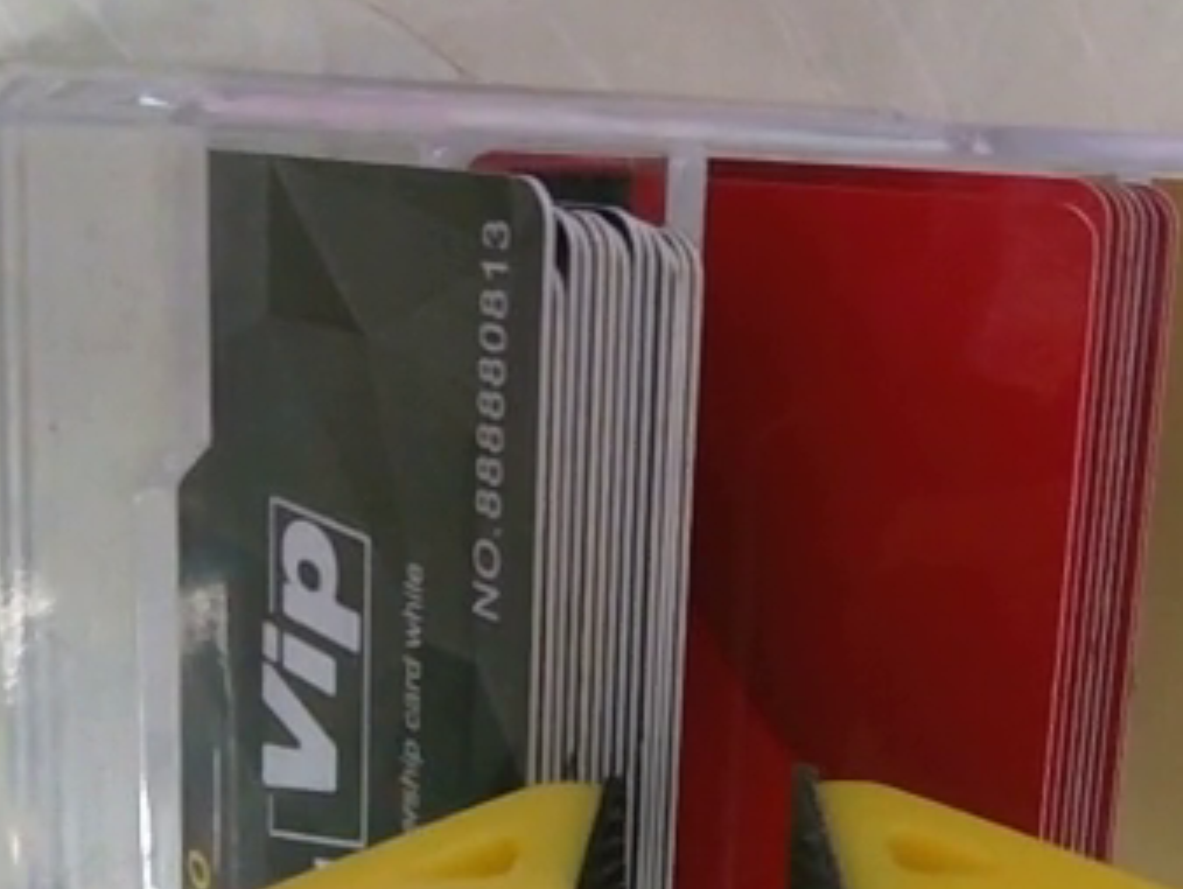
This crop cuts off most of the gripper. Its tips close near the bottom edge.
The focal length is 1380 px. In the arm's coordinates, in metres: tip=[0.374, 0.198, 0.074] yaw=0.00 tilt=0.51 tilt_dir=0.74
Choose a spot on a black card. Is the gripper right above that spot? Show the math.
Black card: at (362, 491)
Where the gripper would land: (705, 856)
Gap right in the picture ≈ -0.020 m
Gap up in the picture ≈ 0.025 m
Picture right, in the arm's axes = (cos(yaw), sin(yaw)) = (cos(0.00), sin(0.00)) = (1.000, 0.000)
Picture up, in the arm's axes = (-sin(yaw), cos(yaw)) = (0.000, 1.000)
Move = gap right × picture right + gap up × picture up = -0.020 × (1.000, 0.000) + 0.025 × (0.000, 1.000) = (-0.020, 0.025) m
Goal = tip + move = (0.374, 0.198) + (-0.020, 0.025) = (0.354, 0.223) m
Length of the move = √((-0.020)² + 0.025²) = 0.032 m
Lined up (within 0.02 m)? 0.032 ≥ 0.02, so no
